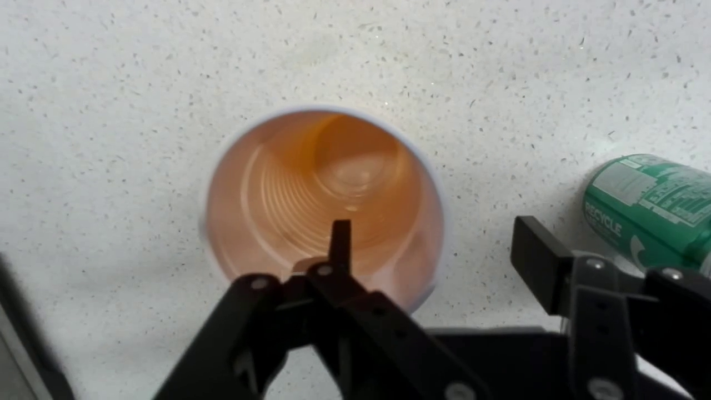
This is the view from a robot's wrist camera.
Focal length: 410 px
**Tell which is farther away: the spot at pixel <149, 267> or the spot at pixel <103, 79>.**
the spot at pixel <149, 267>

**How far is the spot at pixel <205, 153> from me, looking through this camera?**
Close to 0.269 metres.

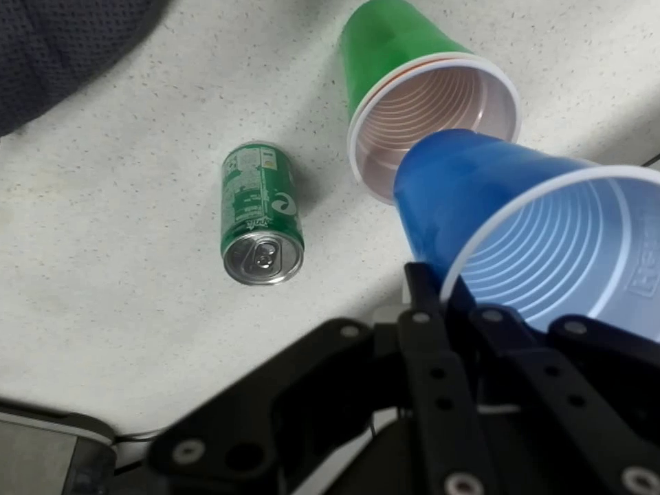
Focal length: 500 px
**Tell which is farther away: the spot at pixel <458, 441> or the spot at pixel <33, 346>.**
the spot at pixel <33, 346>

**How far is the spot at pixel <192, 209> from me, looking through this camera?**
Close to 0.441 metres.

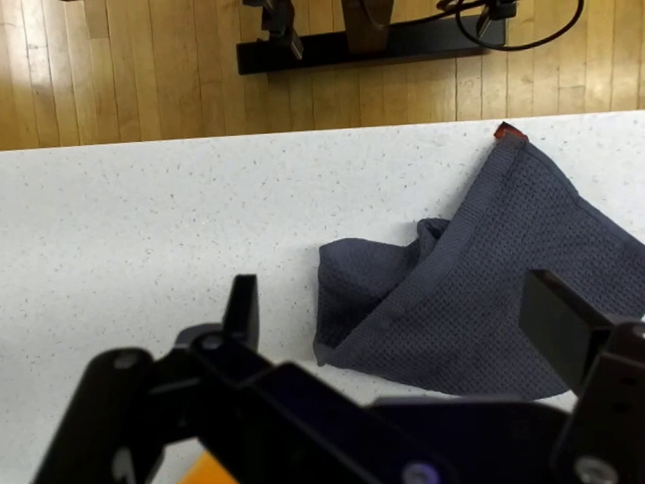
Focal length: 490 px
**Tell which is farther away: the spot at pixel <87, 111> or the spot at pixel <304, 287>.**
the spot at pixel <87, 111>

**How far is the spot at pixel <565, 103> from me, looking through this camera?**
Close to 1.281 metres.

